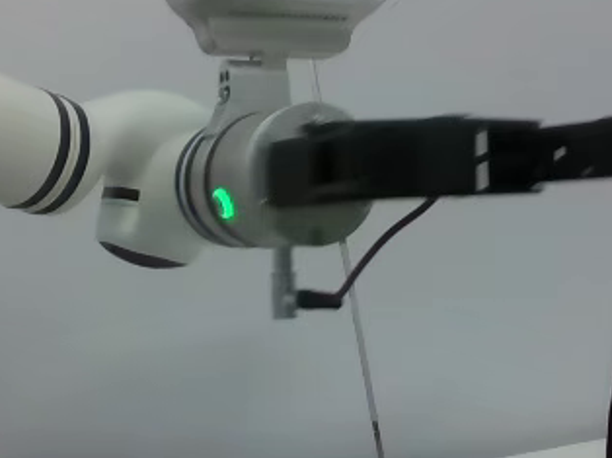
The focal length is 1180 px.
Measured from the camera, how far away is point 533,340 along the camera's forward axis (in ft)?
2.69

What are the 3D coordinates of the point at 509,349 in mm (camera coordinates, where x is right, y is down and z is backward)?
(143, 85, -821)

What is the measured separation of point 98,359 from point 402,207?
235mm

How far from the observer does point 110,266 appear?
809mm

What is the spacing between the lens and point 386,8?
30.88 inches

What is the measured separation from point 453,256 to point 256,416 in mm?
178

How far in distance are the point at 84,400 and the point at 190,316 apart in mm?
95

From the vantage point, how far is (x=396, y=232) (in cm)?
80.5

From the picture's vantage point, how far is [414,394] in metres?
0.82

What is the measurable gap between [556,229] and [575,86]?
0.10 metres

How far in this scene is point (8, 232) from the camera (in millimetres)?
805

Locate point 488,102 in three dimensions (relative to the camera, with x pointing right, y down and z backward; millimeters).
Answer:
(123, -85, -796)

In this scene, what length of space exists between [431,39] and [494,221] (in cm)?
13.0

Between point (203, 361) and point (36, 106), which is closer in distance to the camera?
point (36, 106)

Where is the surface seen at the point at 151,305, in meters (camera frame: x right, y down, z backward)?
(-0.107, 0.053, -0.813)

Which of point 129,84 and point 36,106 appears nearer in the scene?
point 36,106

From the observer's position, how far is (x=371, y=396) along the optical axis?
0.82 m

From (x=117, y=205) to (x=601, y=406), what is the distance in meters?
0.42

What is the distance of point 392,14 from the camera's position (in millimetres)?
786

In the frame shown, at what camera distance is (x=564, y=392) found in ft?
2.71
